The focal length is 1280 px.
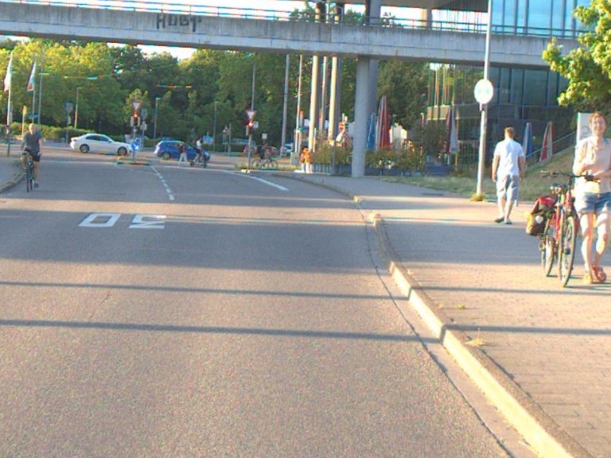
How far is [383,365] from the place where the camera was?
9.36 metres

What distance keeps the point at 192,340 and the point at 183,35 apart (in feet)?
162

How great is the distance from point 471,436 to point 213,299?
593 cm

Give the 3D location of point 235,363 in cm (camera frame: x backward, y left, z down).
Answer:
(-918, 50, 91)

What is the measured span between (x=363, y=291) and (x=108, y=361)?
545cm

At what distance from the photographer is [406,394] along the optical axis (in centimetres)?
831

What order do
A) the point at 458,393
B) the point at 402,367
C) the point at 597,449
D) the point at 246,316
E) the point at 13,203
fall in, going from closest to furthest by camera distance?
the point at 597,449 < the point at 458,393 < the point at 402,367 < the point at 246,316 < the point at 13,203

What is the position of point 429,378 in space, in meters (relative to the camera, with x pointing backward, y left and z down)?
(-8.93, -0.83, 0.96)

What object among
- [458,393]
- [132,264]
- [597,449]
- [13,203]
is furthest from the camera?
[13,203]

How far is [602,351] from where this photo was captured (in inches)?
383

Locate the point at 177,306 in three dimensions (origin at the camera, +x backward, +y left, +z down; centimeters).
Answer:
(-1243, 123, 71)

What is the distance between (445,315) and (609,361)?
228 cm

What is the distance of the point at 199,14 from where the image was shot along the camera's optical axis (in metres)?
61.9

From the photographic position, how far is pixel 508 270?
1567cm

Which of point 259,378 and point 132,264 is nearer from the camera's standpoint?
point 259,378

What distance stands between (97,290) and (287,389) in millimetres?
5226

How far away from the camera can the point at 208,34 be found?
58.8m

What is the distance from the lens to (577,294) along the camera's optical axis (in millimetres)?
13332

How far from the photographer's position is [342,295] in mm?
13616

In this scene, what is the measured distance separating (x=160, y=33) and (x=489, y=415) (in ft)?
171

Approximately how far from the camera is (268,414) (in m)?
7.59

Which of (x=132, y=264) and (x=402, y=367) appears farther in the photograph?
(x=132, y=264)

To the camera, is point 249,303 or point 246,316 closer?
point 246,316
